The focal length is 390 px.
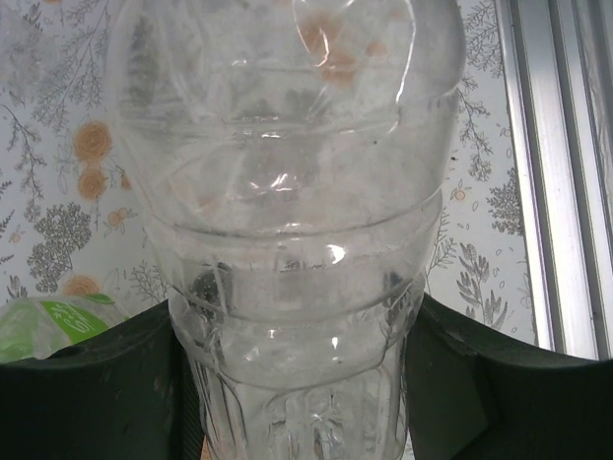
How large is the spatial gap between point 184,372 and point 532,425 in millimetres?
81

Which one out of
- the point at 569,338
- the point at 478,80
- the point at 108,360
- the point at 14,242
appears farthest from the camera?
the point at 14,242

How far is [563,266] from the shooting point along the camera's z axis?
294 mm

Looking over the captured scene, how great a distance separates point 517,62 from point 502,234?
145 mm

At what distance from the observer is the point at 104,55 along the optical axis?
14.69 inches

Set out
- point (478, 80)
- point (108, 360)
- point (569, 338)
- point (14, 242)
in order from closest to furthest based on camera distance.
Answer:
point (108, 360) < point (569, 338) < point (478, 80) < point (14, 242)

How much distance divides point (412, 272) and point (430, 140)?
111 millimetres

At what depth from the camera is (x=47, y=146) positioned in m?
0.369

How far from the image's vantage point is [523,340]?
29.0 cm

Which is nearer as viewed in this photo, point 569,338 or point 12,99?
point 569,338

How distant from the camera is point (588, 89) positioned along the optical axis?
308mm

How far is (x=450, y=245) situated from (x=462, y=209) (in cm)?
3.1

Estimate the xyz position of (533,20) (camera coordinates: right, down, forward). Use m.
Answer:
(0.189, -0.175, 0.322)

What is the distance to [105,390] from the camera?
0.063 m

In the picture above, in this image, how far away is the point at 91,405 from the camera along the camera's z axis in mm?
59

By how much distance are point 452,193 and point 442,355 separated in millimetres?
252

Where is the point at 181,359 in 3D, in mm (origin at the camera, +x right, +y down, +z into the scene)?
(-33, 34, 101)

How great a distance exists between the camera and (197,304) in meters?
0.114

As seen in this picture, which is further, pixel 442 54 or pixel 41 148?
pixel 41 148

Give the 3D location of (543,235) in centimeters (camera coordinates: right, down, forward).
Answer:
(18.3, 0.5, 29.9)

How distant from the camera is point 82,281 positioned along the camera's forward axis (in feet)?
1.133

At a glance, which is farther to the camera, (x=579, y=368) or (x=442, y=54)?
(x=442, y=54)
